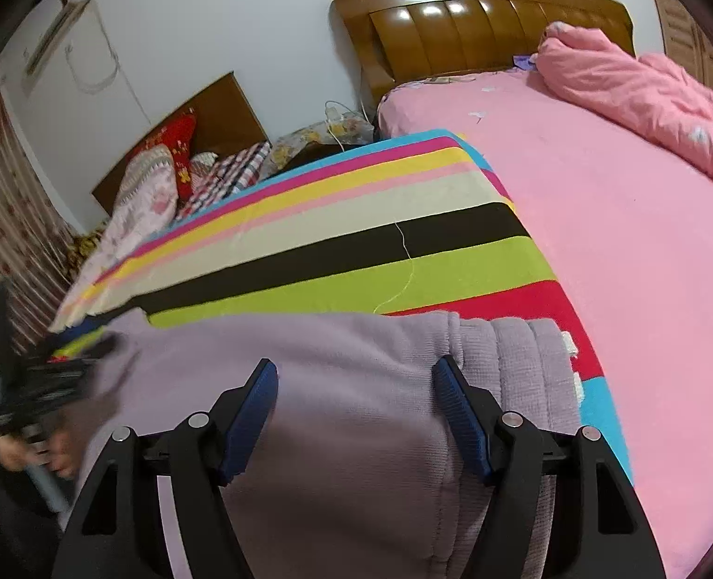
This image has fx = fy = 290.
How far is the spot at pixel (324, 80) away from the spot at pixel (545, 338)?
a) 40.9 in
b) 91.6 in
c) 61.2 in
c)
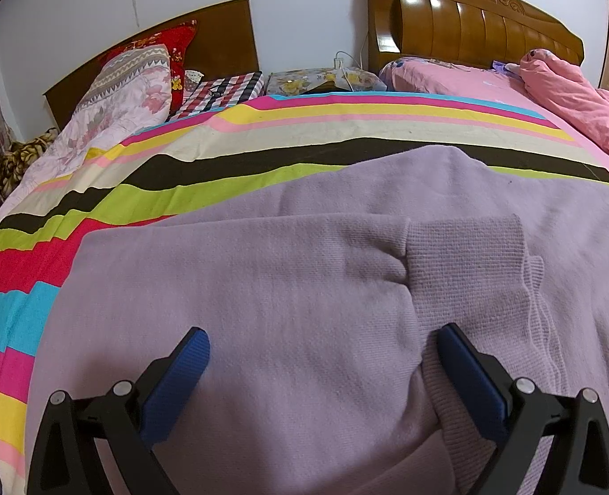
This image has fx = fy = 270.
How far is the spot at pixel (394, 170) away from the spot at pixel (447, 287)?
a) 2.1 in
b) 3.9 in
b)
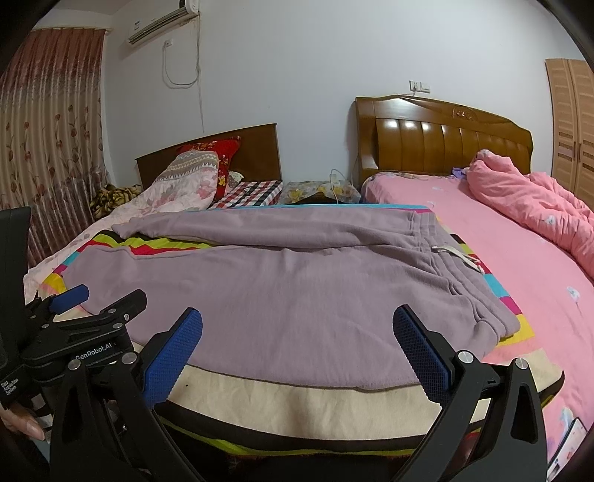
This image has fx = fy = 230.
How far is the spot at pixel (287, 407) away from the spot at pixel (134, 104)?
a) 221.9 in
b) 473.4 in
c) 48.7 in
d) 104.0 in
d)
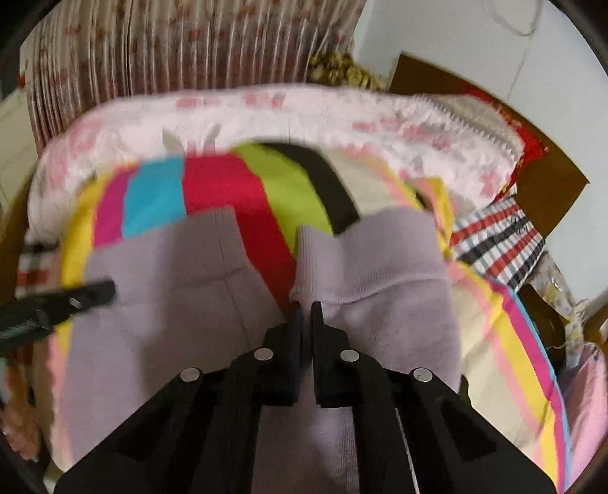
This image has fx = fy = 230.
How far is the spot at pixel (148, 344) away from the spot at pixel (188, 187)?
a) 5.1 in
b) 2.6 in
a)
